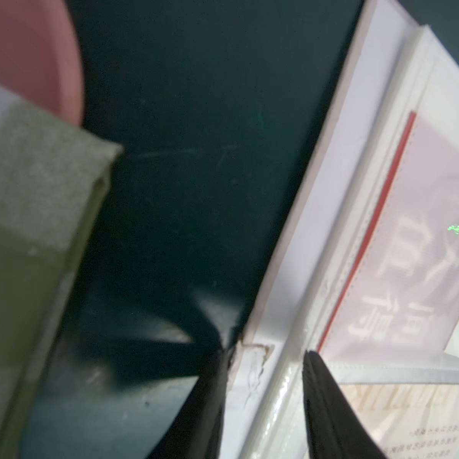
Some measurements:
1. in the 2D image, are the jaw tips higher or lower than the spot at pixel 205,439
higher
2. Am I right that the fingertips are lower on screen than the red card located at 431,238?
yes
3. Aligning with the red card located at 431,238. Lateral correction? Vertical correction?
73mm to the right, 31mm up
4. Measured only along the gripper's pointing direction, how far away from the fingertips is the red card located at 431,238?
roughly 36mm
